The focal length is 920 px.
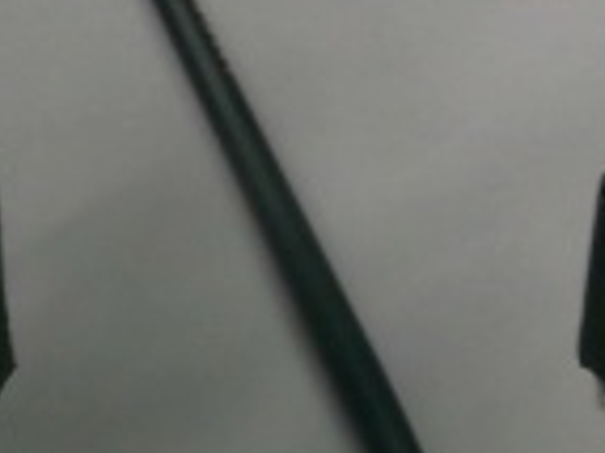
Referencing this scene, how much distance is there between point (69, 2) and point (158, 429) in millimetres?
65

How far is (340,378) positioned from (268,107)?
0.140ft

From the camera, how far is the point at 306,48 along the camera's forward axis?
14.2 centimetres

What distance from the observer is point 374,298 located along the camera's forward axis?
14.5 centimetres

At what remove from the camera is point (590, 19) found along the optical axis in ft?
0.504

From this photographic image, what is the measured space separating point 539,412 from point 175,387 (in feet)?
0.191

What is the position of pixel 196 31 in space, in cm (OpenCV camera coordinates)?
(-1.6, -2.9, 13.6)

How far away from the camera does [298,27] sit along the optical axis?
14.1cm

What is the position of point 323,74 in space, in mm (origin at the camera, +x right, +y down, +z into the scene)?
(3, -24, 143)

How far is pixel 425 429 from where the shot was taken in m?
0.147

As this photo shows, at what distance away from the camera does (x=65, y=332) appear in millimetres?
133

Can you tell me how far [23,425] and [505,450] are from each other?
7.5 cm

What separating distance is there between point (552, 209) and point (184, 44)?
0.064 metres

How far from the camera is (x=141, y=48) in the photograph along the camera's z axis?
5.34 inches

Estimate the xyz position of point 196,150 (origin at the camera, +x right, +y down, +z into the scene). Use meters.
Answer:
(-0.016, -0.012, 0.138)

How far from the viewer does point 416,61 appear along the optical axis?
146 mm

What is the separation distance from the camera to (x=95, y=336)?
0.441 feet
